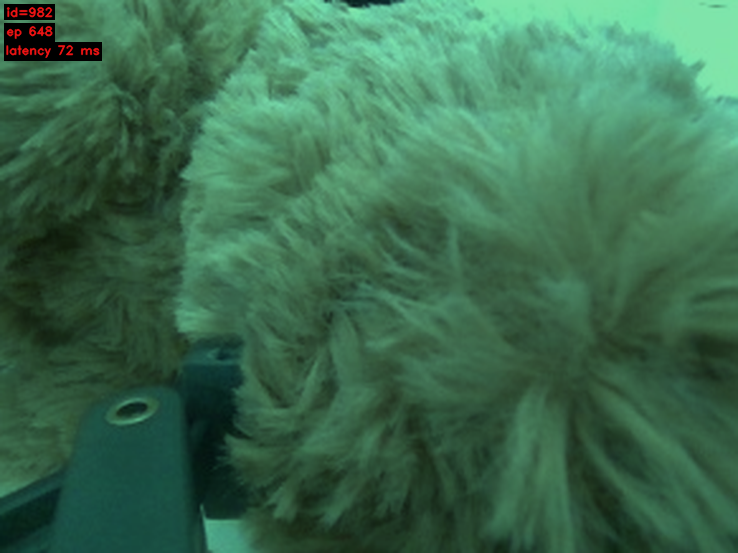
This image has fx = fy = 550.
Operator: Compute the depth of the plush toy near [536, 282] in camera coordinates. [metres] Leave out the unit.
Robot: 0.066
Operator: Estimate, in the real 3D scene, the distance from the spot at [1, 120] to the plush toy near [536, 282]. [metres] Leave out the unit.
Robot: 0.106
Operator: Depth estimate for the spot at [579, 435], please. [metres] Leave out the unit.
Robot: 0.062
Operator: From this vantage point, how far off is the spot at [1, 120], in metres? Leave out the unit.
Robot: 0.111
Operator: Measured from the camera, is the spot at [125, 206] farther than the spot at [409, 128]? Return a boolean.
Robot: true
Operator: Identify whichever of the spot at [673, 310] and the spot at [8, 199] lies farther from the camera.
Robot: spot at [8, 199]
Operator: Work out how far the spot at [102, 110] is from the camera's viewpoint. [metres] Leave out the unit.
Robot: 0.119
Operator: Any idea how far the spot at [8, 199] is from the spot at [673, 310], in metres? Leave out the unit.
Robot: 0.119
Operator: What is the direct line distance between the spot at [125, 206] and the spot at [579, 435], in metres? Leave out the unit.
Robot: 0.106
